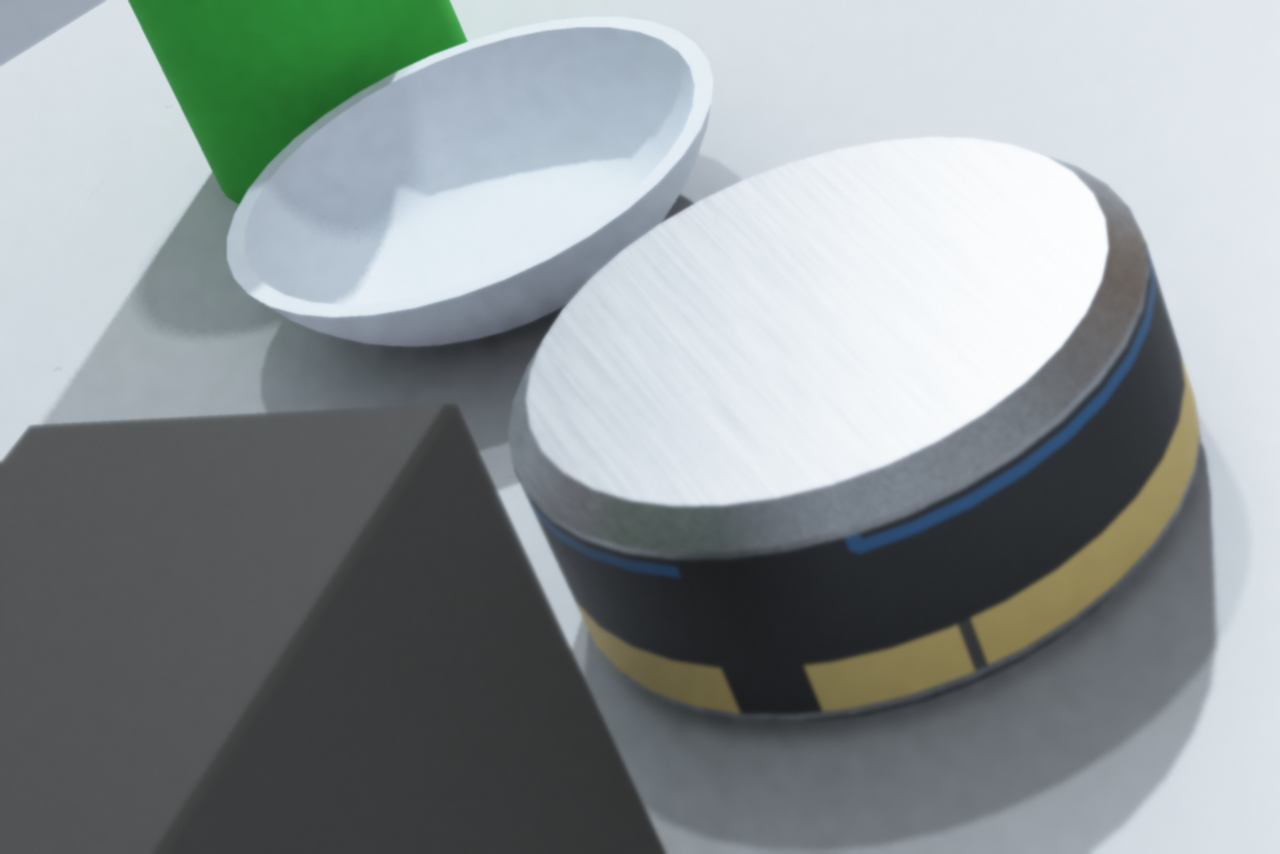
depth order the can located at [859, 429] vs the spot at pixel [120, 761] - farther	The can located at [859, 429]
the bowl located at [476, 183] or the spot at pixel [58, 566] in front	The spot at pixel [58, 566]
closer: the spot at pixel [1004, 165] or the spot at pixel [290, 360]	The spot at pixel [1004, 165]
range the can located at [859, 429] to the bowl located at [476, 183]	165 mm
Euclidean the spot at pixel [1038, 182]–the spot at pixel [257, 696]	152 mm
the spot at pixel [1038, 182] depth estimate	421 mm
